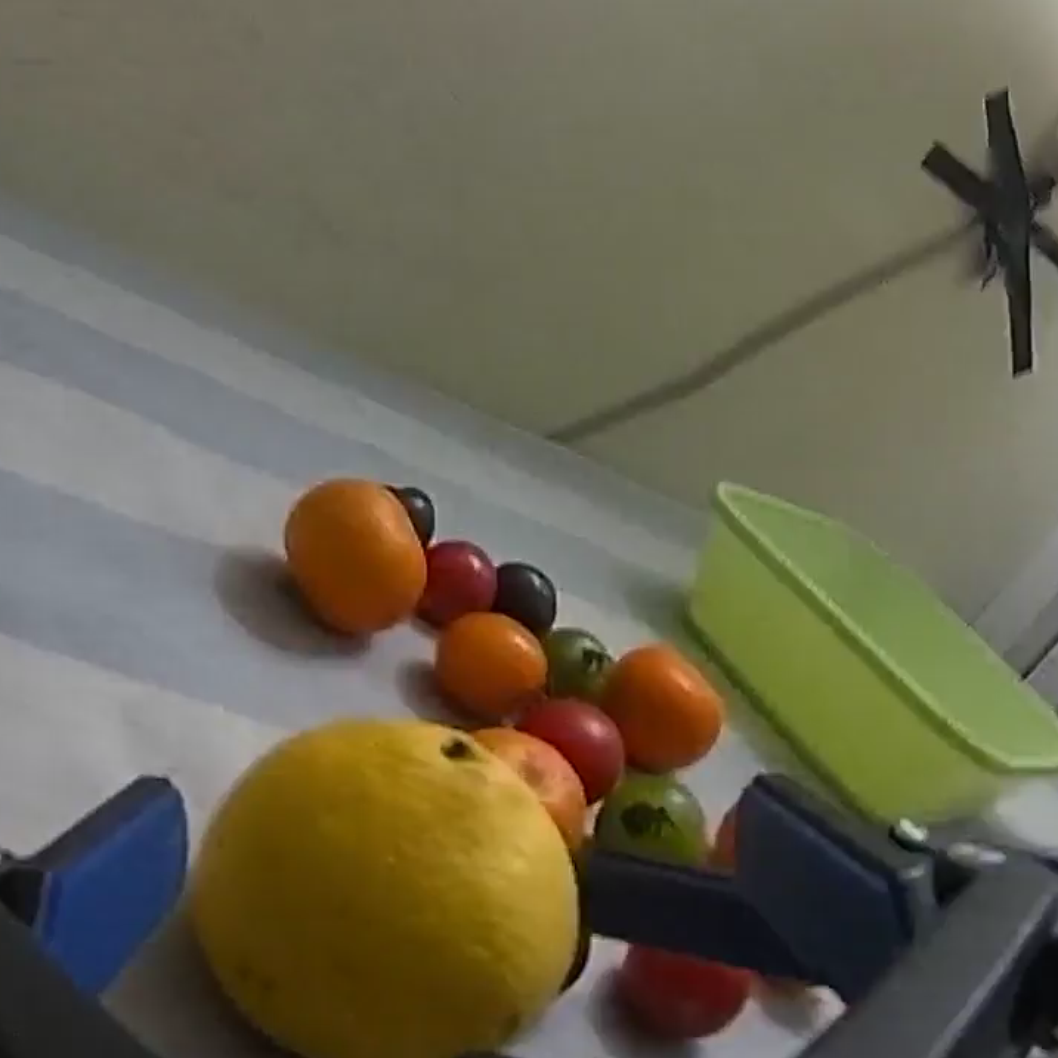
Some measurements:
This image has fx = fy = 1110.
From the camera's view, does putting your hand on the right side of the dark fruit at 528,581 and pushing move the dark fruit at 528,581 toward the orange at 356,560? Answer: yes
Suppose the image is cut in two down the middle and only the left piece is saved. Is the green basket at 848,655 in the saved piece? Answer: no
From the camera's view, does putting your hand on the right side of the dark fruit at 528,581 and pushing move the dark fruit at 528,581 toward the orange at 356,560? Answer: yes
